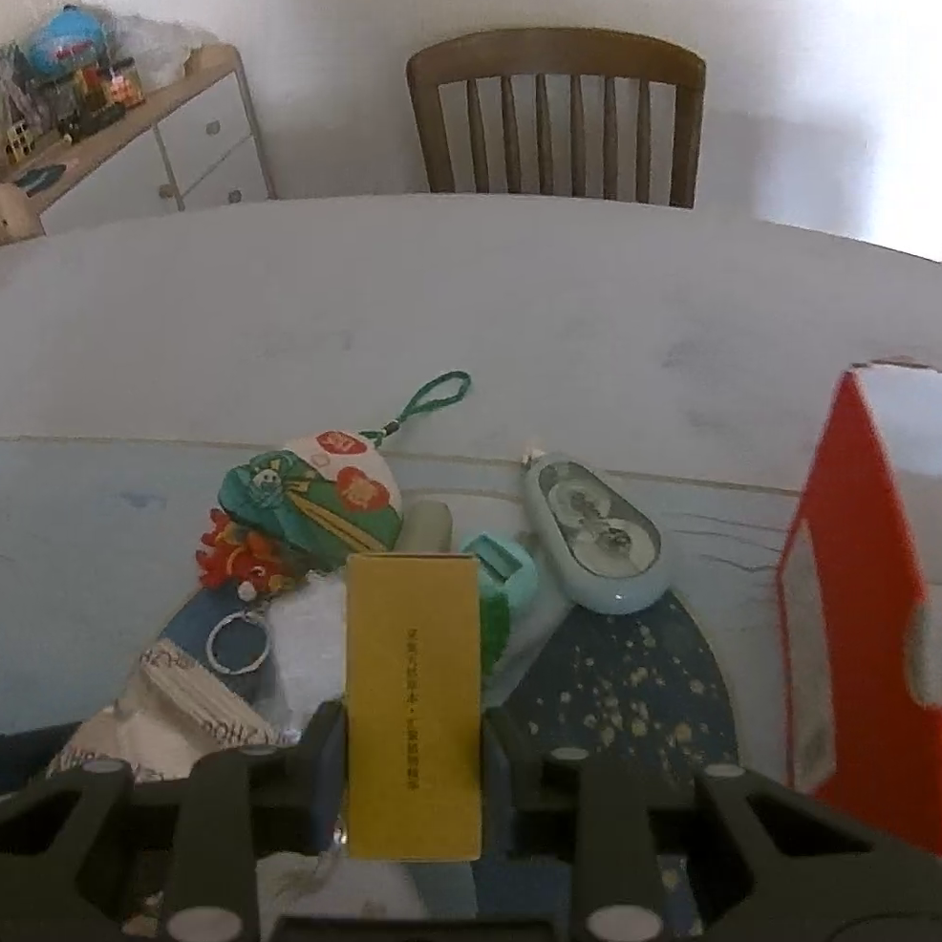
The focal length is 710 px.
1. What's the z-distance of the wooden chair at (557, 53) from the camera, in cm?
86.2 centimetres, roughly.
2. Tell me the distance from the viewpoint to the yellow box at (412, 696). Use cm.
Maybe 14.2 centimetres.
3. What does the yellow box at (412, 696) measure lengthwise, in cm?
It comes to about 6.4 centimetres.
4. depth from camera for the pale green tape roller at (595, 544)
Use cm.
I'd estimate 28.5 centimetres.
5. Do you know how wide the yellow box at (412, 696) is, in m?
About 0.027 metres, judging by the image.
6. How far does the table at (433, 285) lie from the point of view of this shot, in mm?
446 millimetres or so.
